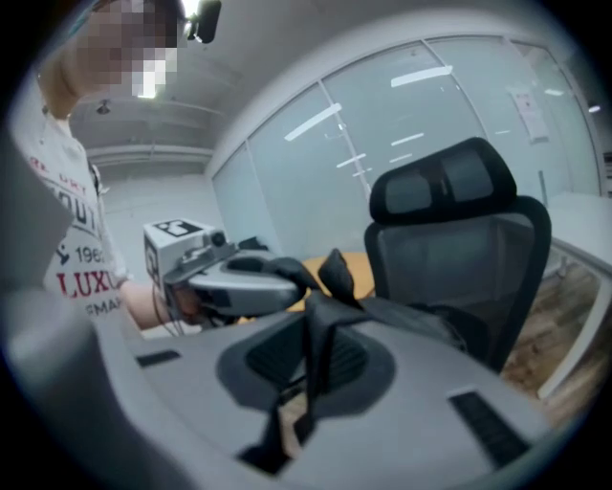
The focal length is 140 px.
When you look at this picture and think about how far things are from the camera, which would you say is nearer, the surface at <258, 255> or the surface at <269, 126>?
The surface at <258, 255>.

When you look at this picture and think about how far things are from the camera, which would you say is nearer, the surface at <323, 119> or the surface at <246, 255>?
The surface at <246, 255>.

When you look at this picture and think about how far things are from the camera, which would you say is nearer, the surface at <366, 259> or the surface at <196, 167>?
The surface at <366, 259>.

